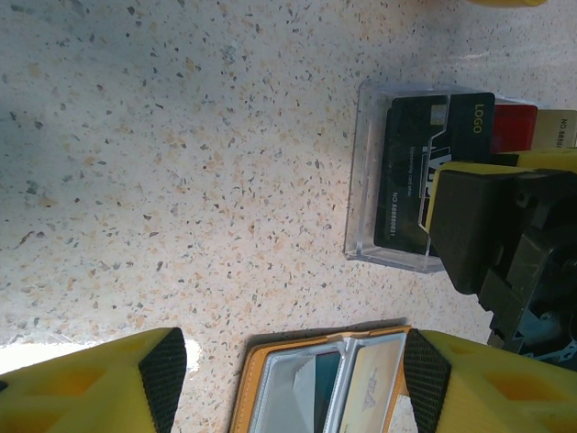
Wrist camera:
Point (365, 132) lies at roughly 8.5 in from the camera.
Point (96, 262) lies at roughly 5.3 in from the camera.
Point (446, 196) lies at roughly 6.3 in from the camera.
Point (258, 118) lies at roughly 6.6 in from the camera.
Point (528, 140) lies at roughly 8.2 in from the camera.
Point (253, 143) lies at roughly 6.6 in from the camera.
From the viewpoint of this photo, point (80, 158) is 4.9 in away.
